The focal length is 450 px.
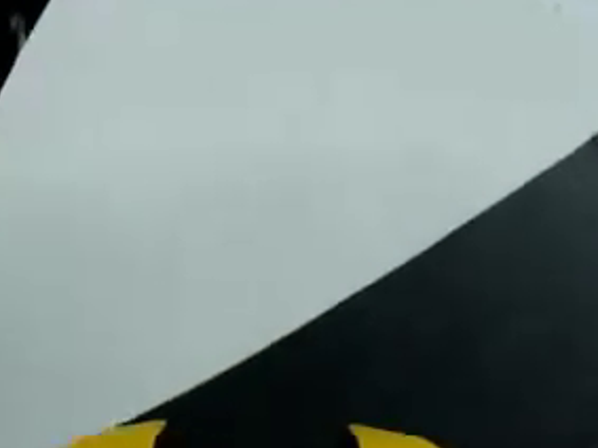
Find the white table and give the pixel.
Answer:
[258,64]

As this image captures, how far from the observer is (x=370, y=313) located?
16.5 cm

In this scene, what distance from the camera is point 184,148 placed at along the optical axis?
212mm

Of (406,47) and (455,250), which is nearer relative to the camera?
(455,250)

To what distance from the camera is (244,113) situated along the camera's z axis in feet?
0.755

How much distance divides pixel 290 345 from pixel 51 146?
0.534 feet

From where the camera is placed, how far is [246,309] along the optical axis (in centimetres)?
16.4

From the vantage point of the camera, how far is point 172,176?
20.1cm

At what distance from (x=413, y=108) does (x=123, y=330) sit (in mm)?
188

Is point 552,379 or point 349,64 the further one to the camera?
point 349,64

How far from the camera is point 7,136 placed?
21.4 centimetres

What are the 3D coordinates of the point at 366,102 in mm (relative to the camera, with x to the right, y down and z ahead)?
(38, -67, 241)

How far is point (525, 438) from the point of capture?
13.7cm

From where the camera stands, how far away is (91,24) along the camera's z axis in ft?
0.954

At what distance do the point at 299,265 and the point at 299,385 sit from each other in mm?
49

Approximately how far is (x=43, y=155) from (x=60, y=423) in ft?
0.463

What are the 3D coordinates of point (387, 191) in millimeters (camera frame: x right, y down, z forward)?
(41, -15, 203)

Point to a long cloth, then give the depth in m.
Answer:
(491,339), 0.161 m

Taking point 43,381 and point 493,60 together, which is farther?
point 493,60
